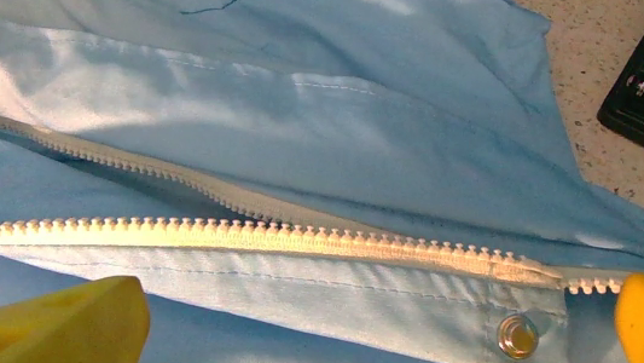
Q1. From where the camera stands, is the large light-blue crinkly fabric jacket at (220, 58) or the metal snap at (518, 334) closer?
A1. It's the metal snap.

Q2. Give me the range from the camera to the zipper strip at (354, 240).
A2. Roughly 13 cm from the viewpoint.

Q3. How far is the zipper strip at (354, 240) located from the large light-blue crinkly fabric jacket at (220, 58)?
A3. ~10 cm

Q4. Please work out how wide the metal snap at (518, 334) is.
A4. Somewhere near 1 cm.

